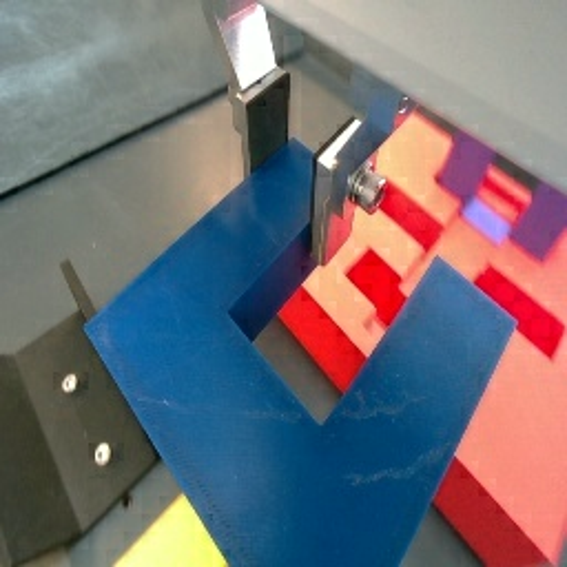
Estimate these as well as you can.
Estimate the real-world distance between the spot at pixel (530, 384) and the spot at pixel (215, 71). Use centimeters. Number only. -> 42.7
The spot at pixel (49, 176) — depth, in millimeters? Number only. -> 361
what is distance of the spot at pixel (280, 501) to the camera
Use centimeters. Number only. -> 9.6
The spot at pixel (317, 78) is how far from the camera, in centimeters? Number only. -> 50.5
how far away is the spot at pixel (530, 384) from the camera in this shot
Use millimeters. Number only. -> 227
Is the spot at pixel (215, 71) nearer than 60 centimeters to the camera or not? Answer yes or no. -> yes
